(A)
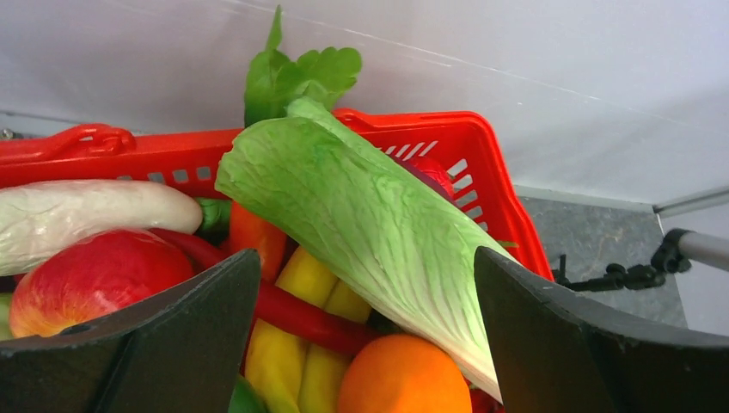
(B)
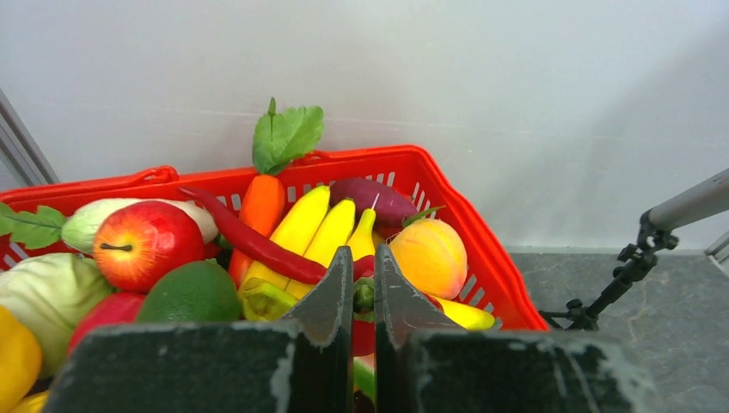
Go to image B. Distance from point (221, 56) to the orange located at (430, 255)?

Approximately 12.9 in.

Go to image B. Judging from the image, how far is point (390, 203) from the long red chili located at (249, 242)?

Approximately 5.8 in.

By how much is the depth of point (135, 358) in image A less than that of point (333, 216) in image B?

12.0 in.

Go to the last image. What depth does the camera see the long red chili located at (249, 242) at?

Approximately 12.9 in.

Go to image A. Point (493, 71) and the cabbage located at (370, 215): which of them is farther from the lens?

Point (493, 71).

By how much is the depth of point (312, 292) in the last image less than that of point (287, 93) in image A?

5.6 in.

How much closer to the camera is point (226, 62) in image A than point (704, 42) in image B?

4.5 in.

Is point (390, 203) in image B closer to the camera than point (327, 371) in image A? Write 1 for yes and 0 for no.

0

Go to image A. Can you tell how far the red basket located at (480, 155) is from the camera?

Approximately 13.2 in.

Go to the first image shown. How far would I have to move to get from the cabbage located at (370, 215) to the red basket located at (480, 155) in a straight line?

Approximately 7.0 in.

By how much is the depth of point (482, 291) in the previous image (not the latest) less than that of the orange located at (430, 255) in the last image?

8.2 in.

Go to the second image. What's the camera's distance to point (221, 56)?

Approximately 16.9 in.

